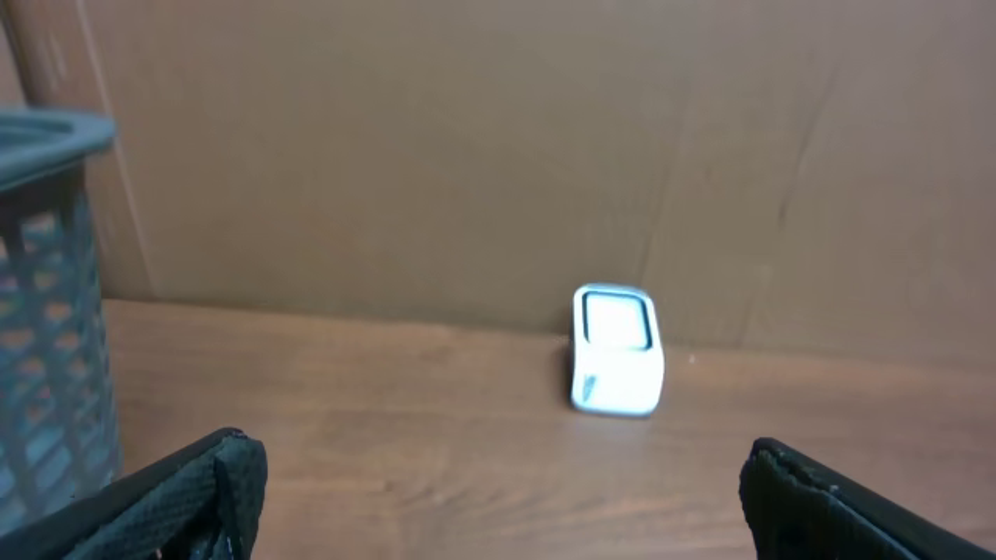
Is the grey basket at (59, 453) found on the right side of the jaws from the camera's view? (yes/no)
no
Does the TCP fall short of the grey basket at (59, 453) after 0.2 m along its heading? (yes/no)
no
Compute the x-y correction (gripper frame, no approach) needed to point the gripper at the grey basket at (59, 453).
left 0.263 m, down 0.152 m
